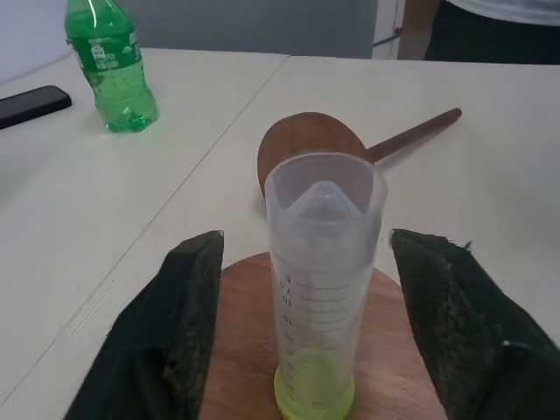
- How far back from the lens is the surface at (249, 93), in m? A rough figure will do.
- 0.43 m.
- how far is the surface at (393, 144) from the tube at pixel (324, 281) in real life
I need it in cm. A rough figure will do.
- 23 cm.
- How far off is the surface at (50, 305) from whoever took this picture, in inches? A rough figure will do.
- 8 in.
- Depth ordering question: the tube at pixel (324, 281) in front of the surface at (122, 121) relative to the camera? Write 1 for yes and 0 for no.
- 1
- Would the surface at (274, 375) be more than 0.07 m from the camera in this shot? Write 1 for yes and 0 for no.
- 1
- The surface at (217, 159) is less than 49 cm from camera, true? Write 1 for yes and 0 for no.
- 1
